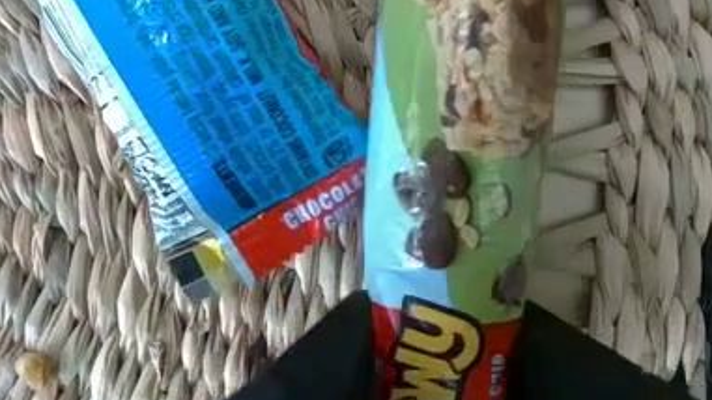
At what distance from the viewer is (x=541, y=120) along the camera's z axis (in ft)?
0.253

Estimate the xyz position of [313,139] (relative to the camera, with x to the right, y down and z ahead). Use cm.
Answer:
(-0.6, -0.9, 9.5)

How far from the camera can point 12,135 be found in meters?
0.114

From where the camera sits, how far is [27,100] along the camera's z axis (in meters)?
0.114

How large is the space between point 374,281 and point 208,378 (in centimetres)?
4.8

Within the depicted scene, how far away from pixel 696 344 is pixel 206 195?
0.302 feet

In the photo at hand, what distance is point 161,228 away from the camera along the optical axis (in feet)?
0.327

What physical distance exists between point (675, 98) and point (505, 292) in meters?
0.055

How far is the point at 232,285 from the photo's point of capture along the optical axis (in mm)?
104

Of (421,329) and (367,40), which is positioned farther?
(367,40)

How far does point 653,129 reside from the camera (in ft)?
0.353

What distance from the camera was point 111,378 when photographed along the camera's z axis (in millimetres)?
116

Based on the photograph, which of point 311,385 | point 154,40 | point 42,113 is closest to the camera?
point 311,385

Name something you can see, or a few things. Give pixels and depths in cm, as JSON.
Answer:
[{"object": "green-and-red Chewy bar", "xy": [447, 159], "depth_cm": 7.8}, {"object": "blue-wrapped bar", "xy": [172, 66], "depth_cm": 9.1}]

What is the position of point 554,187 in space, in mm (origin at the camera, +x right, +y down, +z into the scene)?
(37, -2, 110)

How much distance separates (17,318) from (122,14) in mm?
63

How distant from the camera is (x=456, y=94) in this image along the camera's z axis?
0.249 ft

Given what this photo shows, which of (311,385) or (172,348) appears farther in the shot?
(172,348)
